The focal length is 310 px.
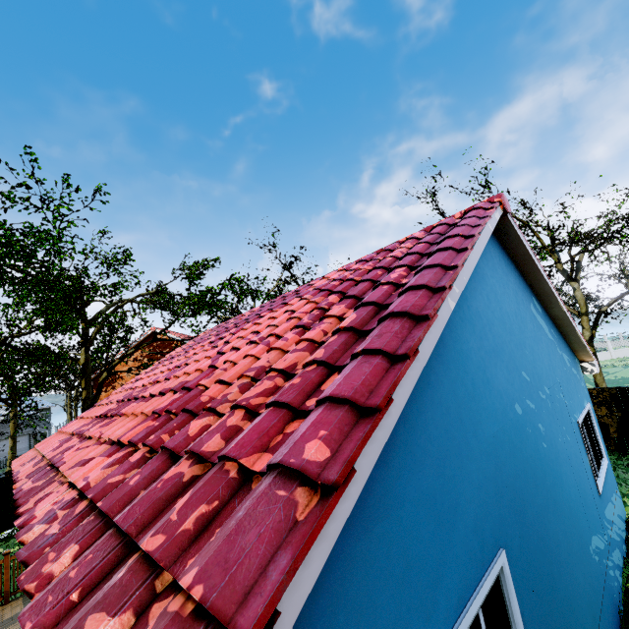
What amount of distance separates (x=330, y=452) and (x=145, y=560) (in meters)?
1.01

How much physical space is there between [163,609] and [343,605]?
92cm

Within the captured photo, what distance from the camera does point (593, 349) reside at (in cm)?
1612

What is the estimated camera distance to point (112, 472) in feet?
9.30

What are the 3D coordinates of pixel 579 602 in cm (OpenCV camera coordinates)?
(333, 363, 395)

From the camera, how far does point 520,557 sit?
313 centimetres

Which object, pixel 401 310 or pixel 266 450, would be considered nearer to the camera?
pixel 266 450

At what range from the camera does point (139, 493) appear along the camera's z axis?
233cm

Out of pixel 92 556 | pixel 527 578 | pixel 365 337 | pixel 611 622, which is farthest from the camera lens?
pixel 611 622

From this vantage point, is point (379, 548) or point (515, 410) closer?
point (379, 548)

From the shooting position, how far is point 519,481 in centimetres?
359

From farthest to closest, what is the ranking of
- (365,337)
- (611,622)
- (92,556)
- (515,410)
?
(611,622), (515,410), (365,337), (92,556)

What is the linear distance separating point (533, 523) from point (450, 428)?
78.9 inches

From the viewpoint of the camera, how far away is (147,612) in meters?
1.31

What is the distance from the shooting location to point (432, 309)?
244 centimetres

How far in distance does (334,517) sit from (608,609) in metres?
6.58

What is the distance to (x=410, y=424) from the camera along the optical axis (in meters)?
2.39

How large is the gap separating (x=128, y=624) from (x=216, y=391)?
231 cm

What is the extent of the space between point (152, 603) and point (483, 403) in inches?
129

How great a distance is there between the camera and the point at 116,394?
8688mm

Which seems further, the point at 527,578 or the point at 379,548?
the point at 527,578

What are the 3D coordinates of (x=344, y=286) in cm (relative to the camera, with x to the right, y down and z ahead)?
(45, -42, 472)

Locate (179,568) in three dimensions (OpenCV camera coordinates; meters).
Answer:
(-0.61, 1.14, 1.41)
